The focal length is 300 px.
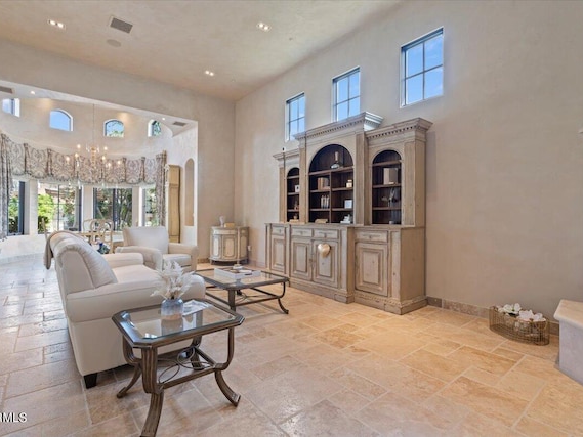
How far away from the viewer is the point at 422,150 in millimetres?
4040

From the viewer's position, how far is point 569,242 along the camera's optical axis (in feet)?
10.1

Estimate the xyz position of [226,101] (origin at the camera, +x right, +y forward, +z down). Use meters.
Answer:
(-1.65, 7.67, -2.96)

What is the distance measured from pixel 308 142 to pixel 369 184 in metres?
1.33

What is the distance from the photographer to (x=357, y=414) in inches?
72.4

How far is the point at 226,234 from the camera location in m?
6.90

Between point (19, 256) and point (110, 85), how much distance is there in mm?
5202

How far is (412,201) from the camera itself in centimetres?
393

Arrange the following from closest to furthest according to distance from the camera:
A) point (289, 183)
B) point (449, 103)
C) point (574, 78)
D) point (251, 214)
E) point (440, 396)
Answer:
point (440, 396) < point (574, 78) < point (449, 103) < point (289, 183) < point (251, 214)

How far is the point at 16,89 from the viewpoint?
17.3 ft

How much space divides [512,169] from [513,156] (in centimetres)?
14

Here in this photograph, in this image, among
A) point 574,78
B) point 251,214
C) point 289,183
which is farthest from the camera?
point 251,214

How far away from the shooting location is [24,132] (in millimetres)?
8155

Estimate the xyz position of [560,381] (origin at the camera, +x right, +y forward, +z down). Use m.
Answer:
(1.94, 2.27, 1.17)

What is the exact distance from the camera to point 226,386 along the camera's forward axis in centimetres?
194

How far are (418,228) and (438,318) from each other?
43.6 inches

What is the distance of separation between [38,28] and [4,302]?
166 inches

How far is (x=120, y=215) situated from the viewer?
10.5m

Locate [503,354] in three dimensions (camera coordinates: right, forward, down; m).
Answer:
(1.82, 2.69, 1.17)

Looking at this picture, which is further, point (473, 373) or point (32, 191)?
point (32, 191)

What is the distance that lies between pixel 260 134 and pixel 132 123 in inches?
240

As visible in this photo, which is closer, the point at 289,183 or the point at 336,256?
the point at 336,256

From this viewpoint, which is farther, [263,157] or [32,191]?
[32,191]
